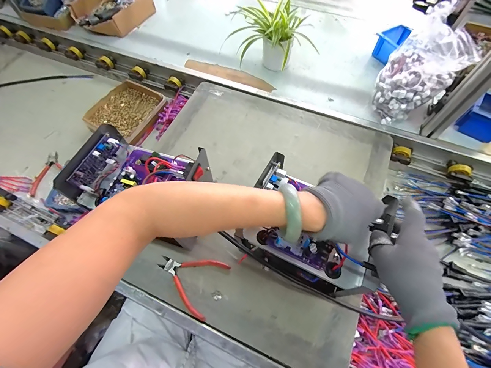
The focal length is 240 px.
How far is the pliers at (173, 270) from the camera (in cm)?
49.7
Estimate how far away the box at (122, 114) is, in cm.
79.7
